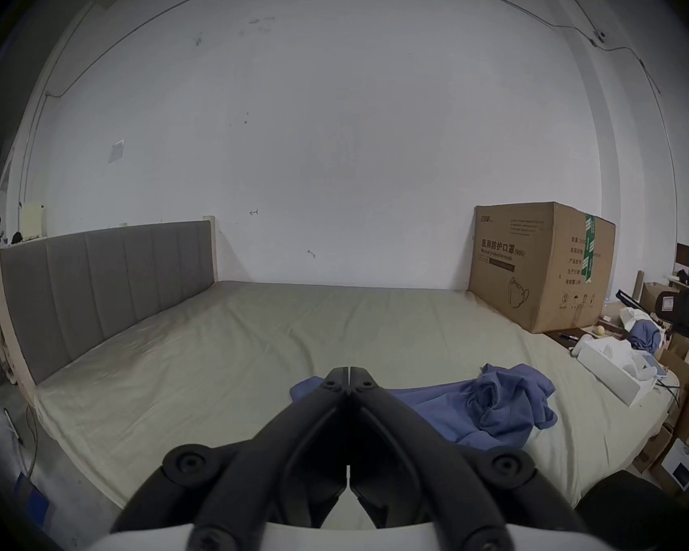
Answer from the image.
Which is closest to the camera between the point at [513, 254] and the point at [171, 409]?
Answer: The point at [171, 409] is nearer the lens.
What depth would a depth sensor at the camera report for the point at [404, 110]?
Answer: About 104.4 cm.
What is the direct line distance between the point at [171, 409] and the point at [220, 230]?
Answer: About 112.1 cm, straight-line.
How far from the camera would you say the point at [204, 170] is?
Answer: Close to 114.3 cm.
distance the point at [404, 110] and the point at [479, 250]
Answer: Close to 89.8 cm.
The point at [220, 230] is how far from the camera?
Answer: It's 122.6 cm away.
